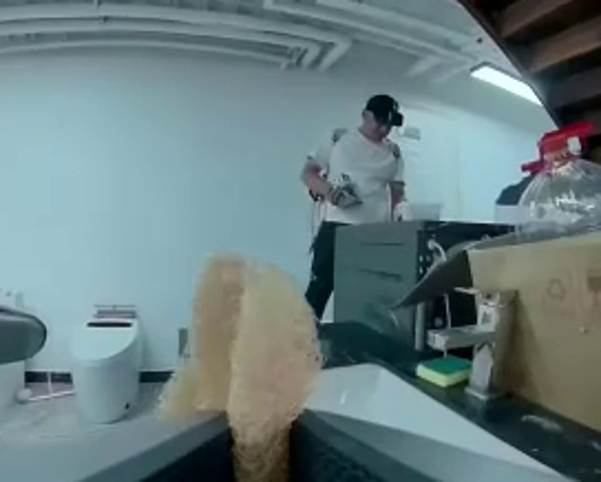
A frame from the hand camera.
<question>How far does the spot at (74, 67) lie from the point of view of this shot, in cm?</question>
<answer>I'd estimate 193.6 centimetres.</answer>
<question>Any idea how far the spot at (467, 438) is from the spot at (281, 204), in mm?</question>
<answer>Around 2187 millimetres.</answer>
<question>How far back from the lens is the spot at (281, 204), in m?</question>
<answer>Estimated at 2.494 metres.</answer>
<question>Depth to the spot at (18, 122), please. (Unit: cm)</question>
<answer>About 179.5 centimetres.</answer>
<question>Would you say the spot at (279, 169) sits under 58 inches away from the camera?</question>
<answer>No.</answer>
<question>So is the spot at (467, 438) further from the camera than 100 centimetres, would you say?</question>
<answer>No.</answer>
